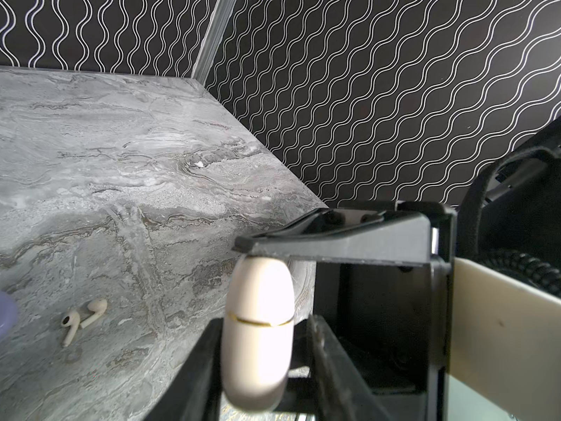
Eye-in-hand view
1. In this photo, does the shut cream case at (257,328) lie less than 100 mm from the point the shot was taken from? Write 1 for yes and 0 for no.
1
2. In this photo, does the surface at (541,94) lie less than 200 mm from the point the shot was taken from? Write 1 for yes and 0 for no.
0
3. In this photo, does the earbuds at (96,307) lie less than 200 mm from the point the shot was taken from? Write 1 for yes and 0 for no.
0
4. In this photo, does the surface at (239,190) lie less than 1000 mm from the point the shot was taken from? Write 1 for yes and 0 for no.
1
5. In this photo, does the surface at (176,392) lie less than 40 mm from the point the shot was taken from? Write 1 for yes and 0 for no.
0
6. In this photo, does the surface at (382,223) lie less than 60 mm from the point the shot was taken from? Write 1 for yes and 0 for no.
0
